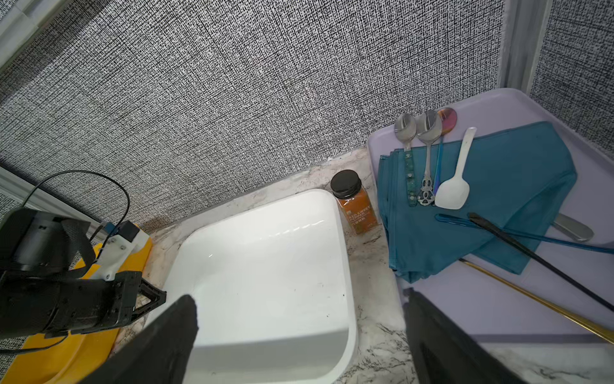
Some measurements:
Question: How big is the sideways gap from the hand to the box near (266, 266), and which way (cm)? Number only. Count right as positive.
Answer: -6.0

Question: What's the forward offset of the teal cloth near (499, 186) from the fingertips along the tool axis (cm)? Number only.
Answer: 21.1

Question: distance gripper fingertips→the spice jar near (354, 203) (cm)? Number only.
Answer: 23.8

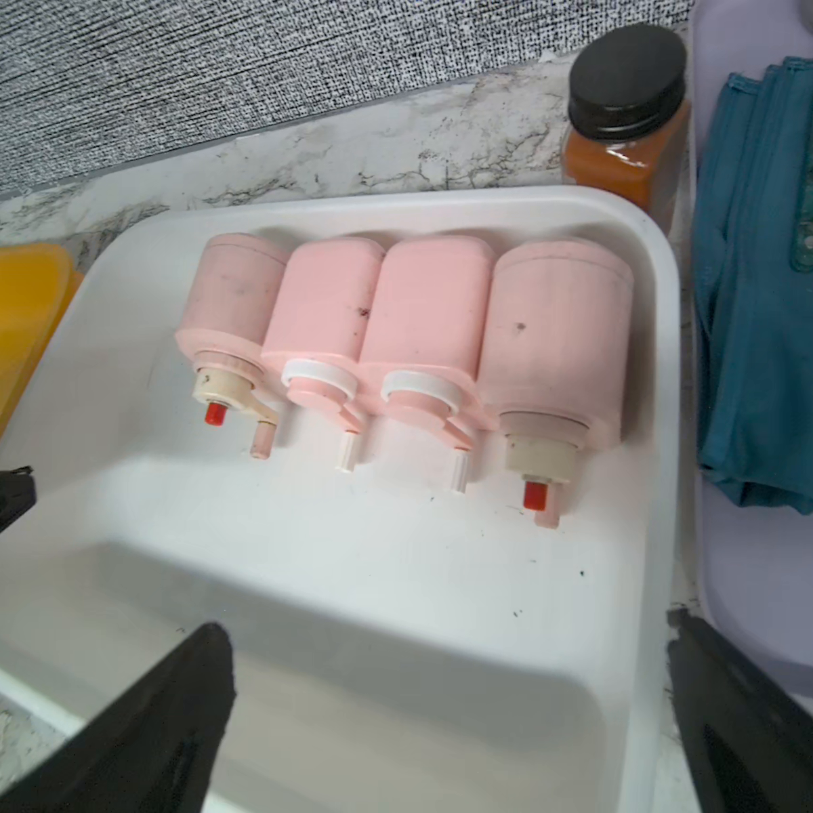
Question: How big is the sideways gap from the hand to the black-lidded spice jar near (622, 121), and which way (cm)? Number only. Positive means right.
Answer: 6.6

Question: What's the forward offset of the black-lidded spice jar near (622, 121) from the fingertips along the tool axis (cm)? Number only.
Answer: 14.0

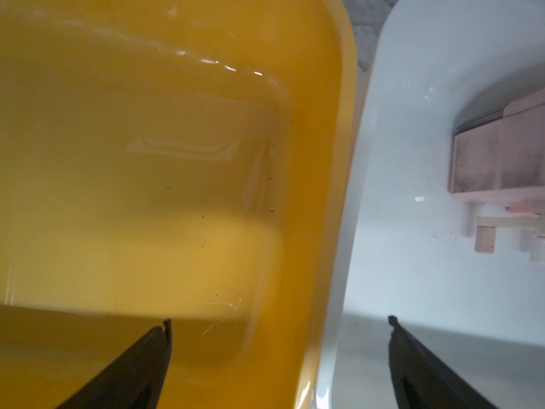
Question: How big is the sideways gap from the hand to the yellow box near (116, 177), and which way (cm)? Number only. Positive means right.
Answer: -10.5

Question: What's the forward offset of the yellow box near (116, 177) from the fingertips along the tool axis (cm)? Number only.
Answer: 8.2

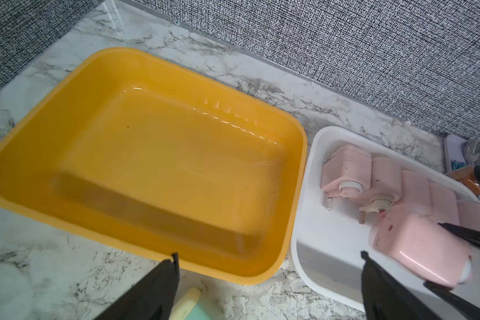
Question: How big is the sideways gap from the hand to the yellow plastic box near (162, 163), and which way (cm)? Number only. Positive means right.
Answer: -16.4

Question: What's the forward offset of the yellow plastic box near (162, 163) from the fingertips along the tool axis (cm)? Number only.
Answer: 21.1

